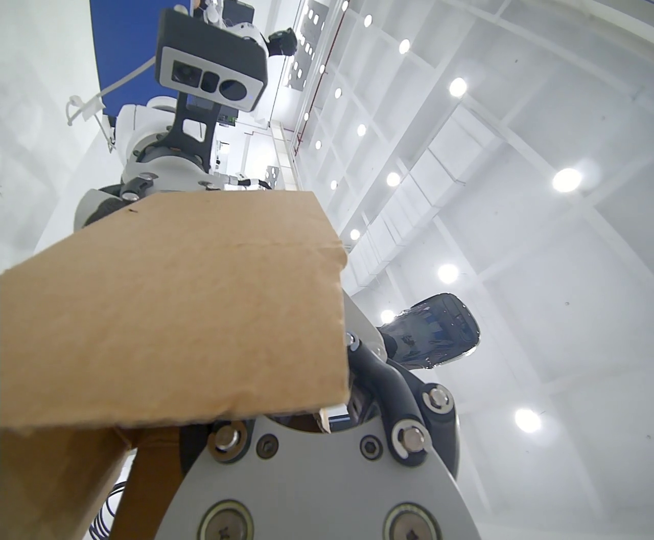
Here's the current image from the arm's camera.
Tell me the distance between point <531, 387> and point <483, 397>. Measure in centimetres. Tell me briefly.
Point <483, 397> lies at a distance from point <531, 387> of about 75 cm.
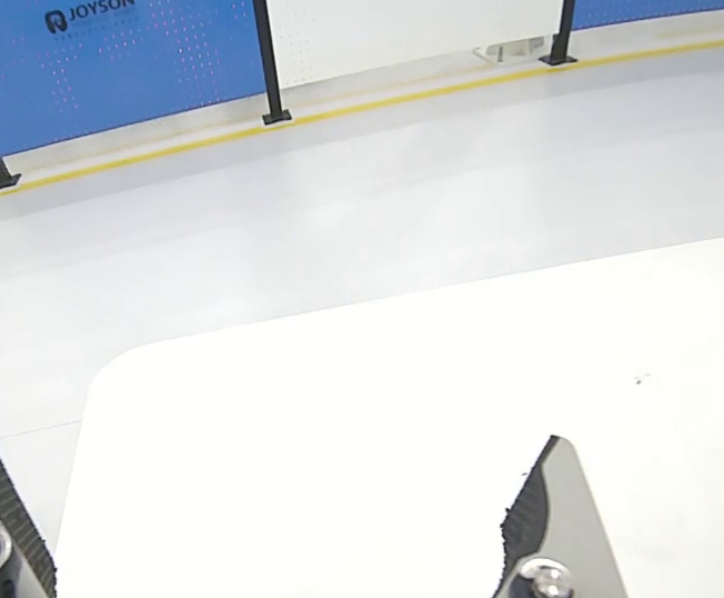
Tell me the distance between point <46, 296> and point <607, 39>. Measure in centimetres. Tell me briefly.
Point <607, 39> lies at a distance from point <46, 296> of about 301 cm.
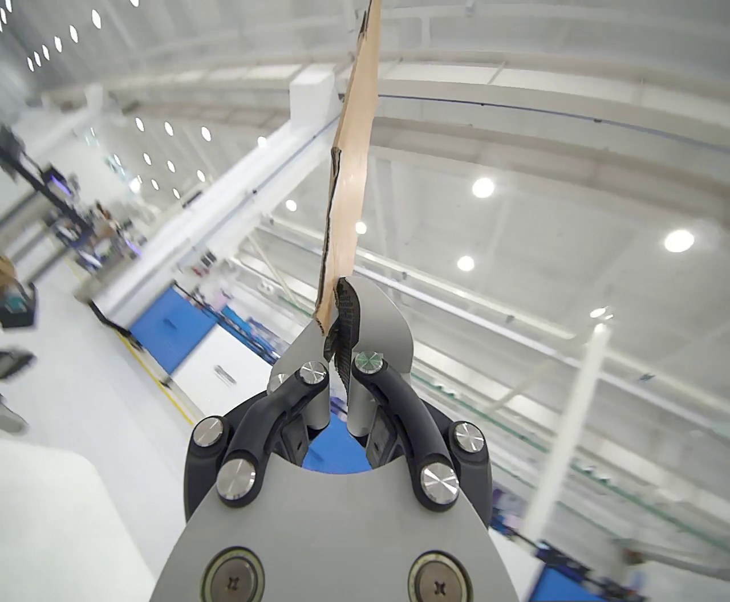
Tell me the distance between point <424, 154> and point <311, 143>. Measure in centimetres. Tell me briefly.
Point <311, 143> lies at a distance from point <424, 154> of about 141 cm.
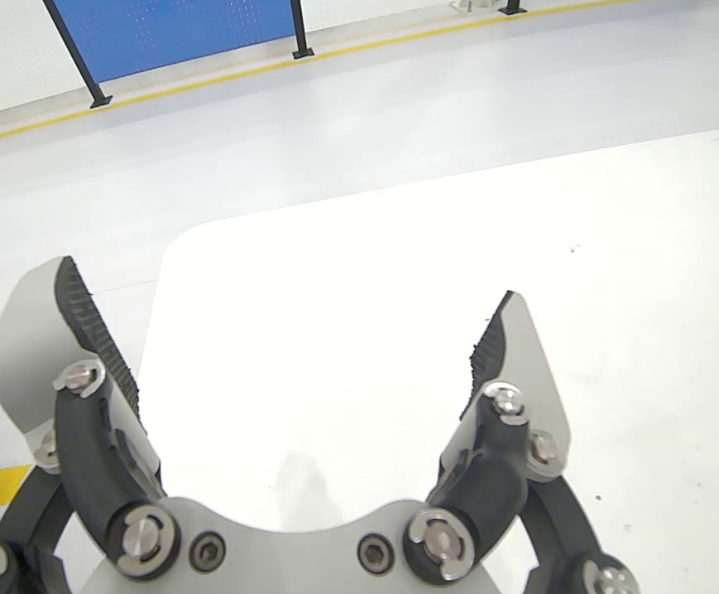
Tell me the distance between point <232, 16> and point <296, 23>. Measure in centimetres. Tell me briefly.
Point <296, 23> lies at a distance from point <232, 16> of about 42 cm.
